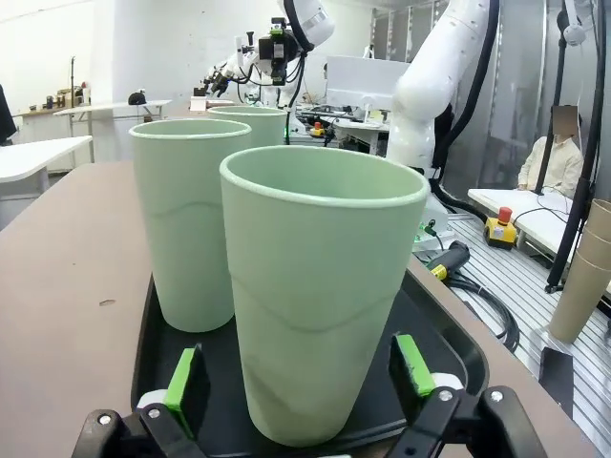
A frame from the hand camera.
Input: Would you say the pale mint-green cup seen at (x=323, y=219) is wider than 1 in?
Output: Yes
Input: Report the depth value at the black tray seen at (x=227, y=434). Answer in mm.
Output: It's roughly 181 mm from the lens.
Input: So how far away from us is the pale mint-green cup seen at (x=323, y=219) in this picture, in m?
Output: Roughly 0.104 m.
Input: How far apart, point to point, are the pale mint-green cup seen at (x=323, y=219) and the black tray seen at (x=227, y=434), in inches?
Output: They're about 6.1 in apart.
